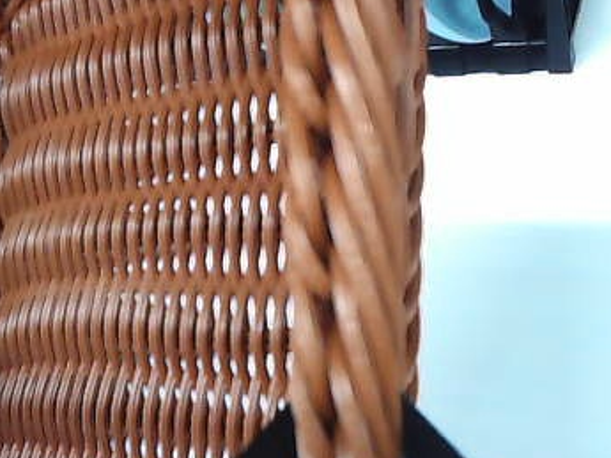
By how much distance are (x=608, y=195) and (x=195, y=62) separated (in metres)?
0.314

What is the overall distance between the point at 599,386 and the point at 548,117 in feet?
0.650

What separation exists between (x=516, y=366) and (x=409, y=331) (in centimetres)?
31.3

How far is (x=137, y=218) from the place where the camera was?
0.747 ft

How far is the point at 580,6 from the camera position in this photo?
0.572 meters

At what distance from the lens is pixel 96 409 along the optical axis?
225 mm

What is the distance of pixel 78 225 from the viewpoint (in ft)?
0.791

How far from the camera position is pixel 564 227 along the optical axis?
0.457 metres

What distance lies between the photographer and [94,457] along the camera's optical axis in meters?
0.222

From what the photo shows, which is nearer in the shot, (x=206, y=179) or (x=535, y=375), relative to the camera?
(x=206, y=179)

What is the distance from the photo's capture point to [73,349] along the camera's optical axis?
234mm

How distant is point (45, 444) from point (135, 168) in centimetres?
8.5

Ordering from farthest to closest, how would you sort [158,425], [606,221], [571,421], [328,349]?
[606,221], [571,421], [158,425], [328,349]

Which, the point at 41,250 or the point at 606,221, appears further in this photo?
the point at 606,221

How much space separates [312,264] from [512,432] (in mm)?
324

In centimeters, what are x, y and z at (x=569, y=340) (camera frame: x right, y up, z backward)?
(13.8, -5.9, -41.1)

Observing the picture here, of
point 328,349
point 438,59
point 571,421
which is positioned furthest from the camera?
point 438,59

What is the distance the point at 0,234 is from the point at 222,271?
99 mm

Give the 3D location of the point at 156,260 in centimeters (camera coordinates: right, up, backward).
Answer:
(-4.1, -0.9, -22.1)

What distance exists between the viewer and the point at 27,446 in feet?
0.790

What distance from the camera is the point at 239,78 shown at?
8.44 inches

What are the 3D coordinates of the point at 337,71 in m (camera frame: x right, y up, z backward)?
(0.004, 0.019, -0.098)
